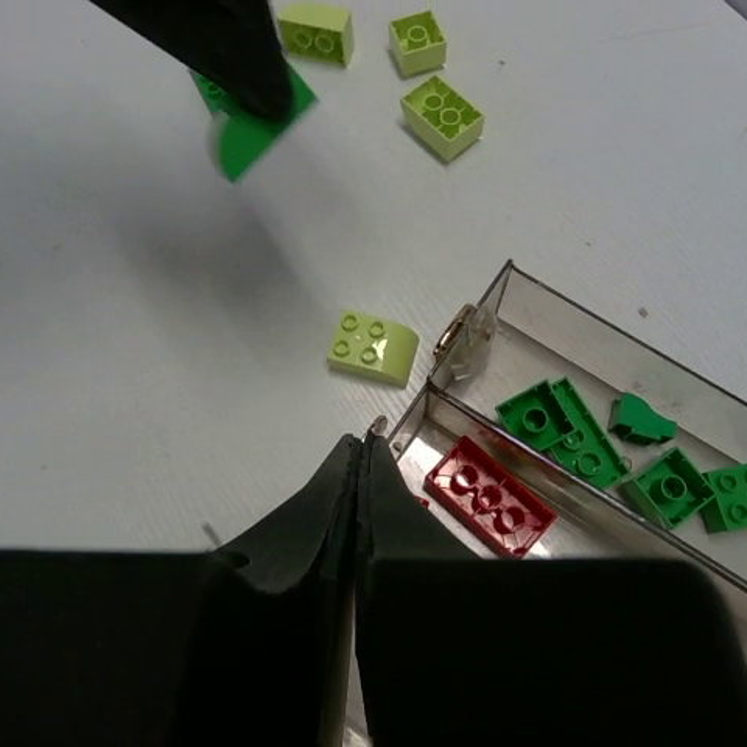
Query: Set the gripper width for the lime brick at (374, 346): how wide is it? [inches]
Result: 1.9
Query: Give the 3D distance separating the lime brick at (374, 346) and the red brick at (490, 495). [inches]
Result: 4.1
Query: how far away is the red brick at (490, 495) from the camera in this shot
[inches]
Result: 12.9
